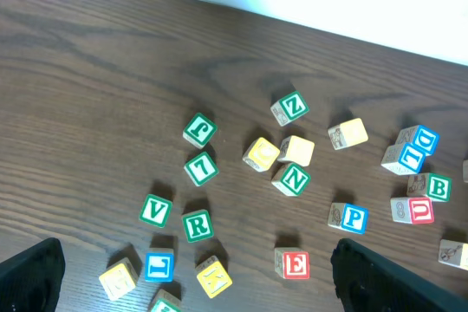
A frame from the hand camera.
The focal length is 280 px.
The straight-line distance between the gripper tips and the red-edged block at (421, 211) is 37.2cm.
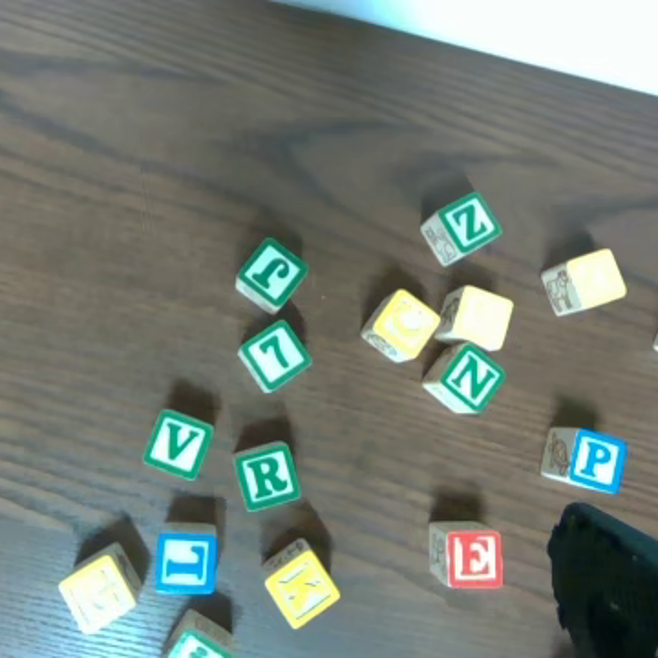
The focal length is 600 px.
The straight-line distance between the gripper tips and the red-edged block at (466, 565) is 26.8cm.
